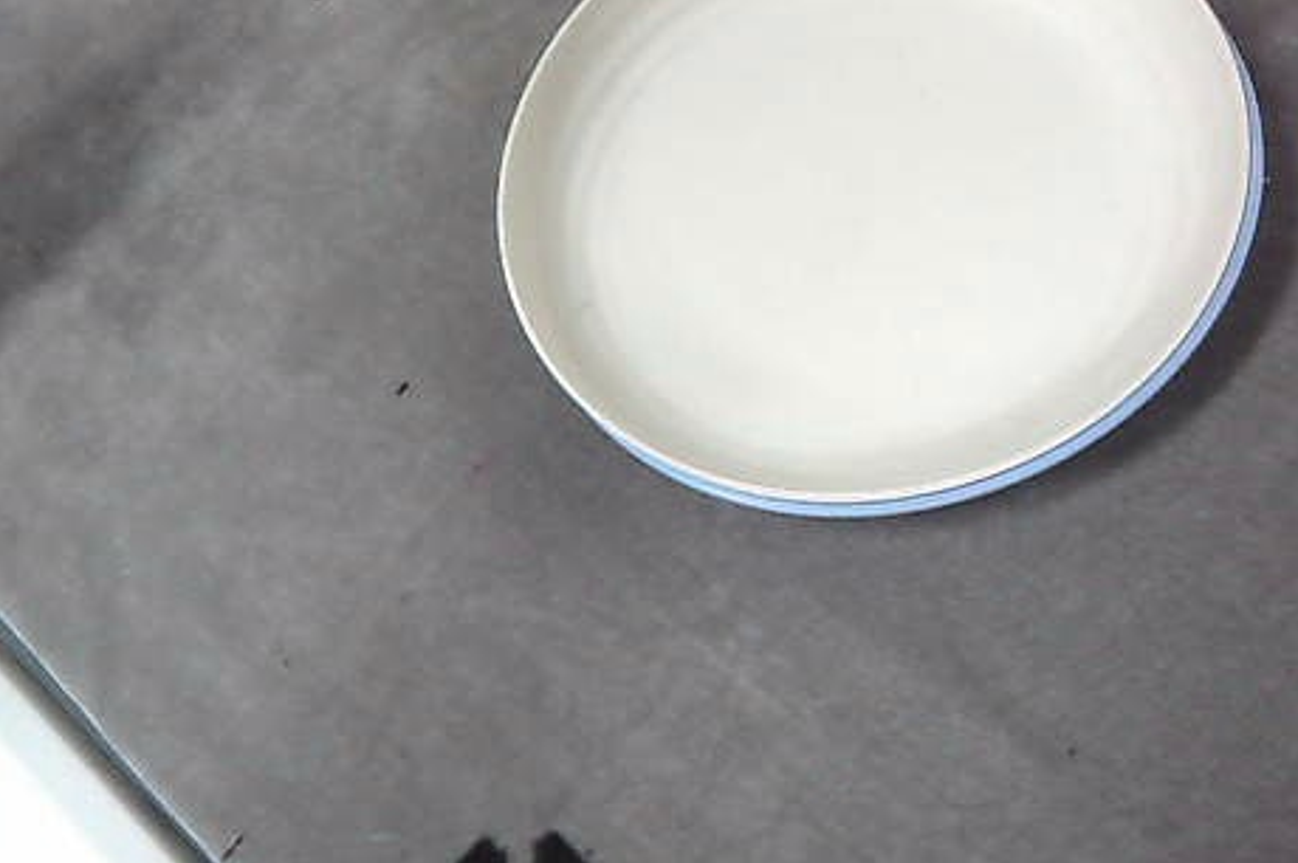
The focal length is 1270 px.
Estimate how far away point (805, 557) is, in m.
0.358
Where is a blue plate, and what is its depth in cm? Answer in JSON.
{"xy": [1245, 170], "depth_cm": 32.3}
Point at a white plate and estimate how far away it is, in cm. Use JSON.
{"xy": [881, 184], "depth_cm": 37.8}
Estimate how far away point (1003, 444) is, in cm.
33.1
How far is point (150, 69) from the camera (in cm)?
51.0
